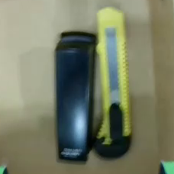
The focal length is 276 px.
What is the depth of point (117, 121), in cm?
26.0
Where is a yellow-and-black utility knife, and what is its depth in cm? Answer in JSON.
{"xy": [112, 82], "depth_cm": 25.4}
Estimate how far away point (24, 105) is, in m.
0.28
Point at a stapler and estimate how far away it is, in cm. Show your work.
Location: (73, 97)
Endpoints: (75, 32), (75, 161)
Span in pixels = 161 − 32 = 129 px
Actual span ≈ 11.8 cm
Depth = focal length × actual span / span in pixels = 276 × 11.8 / 129 = 25.2 cm
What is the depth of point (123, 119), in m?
0.26
